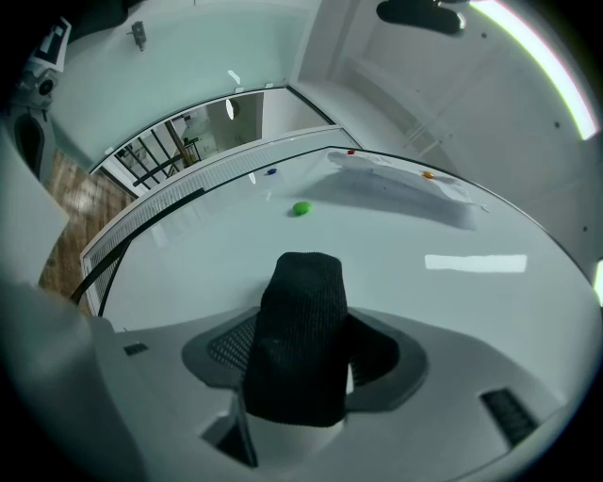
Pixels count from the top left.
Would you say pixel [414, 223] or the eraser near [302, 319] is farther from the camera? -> Pixel [414, 223].
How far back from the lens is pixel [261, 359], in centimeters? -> About 7.6 cm.
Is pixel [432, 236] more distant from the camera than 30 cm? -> Nope.
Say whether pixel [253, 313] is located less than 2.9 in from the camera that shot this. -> Nope.
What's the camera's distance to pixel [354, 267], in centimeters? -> About 11.9 cm.
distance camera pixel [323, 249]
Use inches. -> About 5.5 in.
